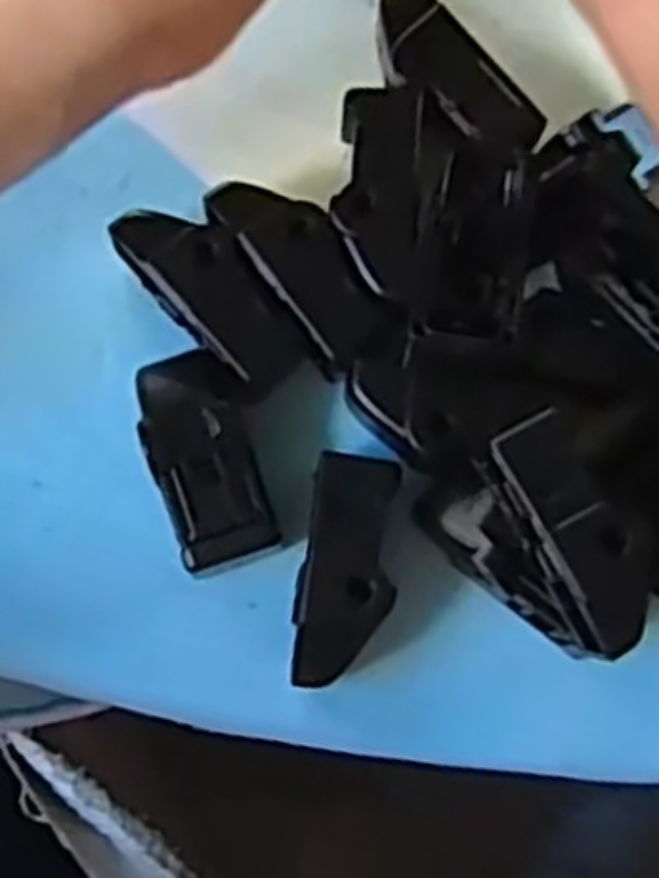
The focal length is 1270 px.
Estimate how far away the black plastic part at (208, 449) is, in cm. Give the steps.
Endpoints: (174, 356), (241, 558)
Physical size ≈ 4.7 cm
Size in the image = √((241 − 174)² + (558 − 356)²) = 213 px
Distance from the camera = focal length × physical size ÷ size in the image = 1270 × 4.7 ÷ 213 = 28.0 cm
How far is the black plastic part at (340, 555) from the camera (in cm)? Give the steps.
Endpoints: (357, 454), (324, 687)
Physical size ≈ 5.0 cm
Size in the image = √((357 − 324)² + (687 − 454)²) = 235 px
Distance from the camera = focal length × physical size ÷ size in the image = 1270 × 5.0 ÷ 235 = 27.0 cm
